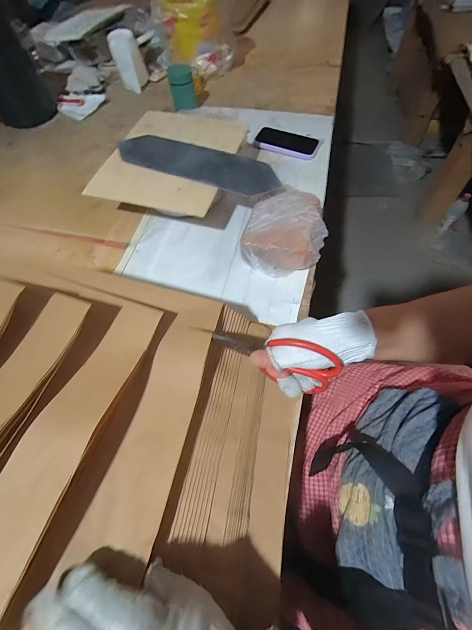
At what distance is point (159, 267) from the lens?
1.707ft

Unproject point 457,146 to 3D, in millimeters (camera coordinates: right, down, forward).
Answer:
(912, -691, 1153)

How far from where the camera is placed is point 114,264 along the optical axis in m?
0.529

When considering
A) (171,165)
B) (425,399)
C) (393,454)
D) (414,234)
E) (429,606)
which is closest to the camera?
(429,606)

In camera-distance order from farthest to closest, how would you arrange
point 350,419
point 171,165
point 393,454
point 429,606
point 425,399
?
point 171,165 → point 350,419 → point 425,399 → point 393,454 → point 429,606

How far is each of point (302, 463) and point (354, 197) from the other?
1515mm

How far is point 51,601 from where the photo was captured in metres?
0.220

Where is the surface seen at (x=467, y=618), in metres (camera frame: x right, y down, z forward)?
(0.169, 0.221, 0.200)

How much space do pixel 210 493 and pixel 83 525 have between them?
12.5cm

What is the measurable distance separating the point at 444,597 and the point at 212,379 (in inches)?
11.01

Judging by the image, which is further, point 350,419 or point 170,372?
point 350,419

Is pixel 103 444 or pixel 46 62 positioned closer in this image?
pixel 103 444

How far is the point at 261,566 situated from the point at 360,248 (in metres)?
1.333

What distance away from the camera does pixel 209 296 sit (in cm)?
48.5

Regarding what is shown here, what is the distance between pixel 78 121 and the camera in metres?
0.793

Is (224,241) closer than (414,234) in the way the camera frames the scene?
Yes

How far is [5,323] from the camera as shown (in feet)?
0.907

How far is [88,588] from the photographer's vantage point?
0.224 m

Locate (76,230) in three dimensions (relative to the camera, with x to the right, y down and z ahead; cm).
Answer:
(-32.7, -17.2, 58.1)

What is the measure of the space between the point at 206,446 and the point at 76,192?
63.4 cm

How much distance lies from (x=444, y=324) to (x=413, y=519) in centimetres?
19.8

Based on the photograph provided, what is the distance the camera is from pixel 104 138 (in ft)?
2.453

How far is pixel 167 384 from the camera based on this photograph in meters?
0.322
